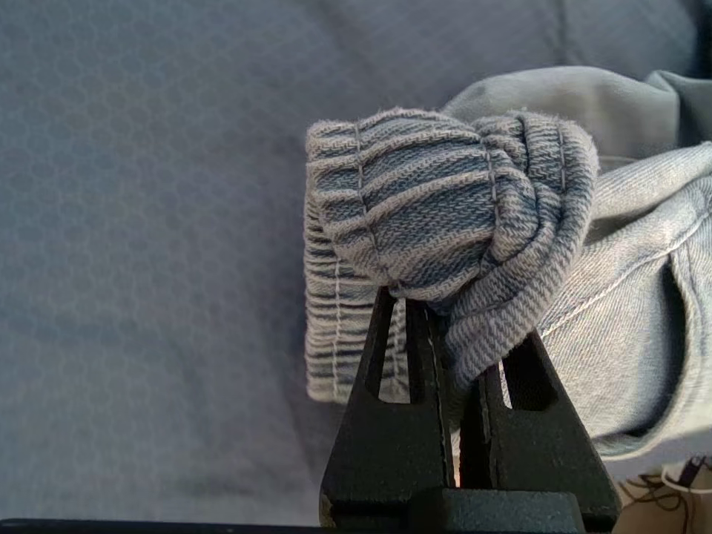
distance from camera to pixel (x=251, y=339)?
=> 21.5 cm
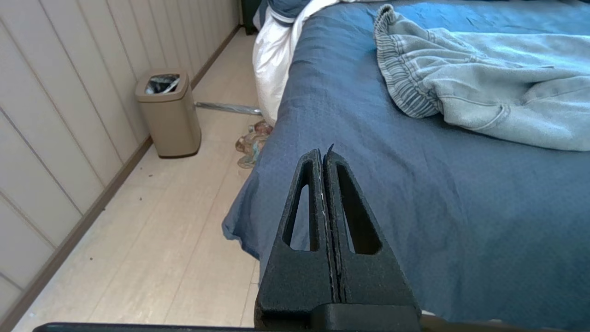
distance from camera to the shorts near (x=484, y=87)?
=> 46.2 cm
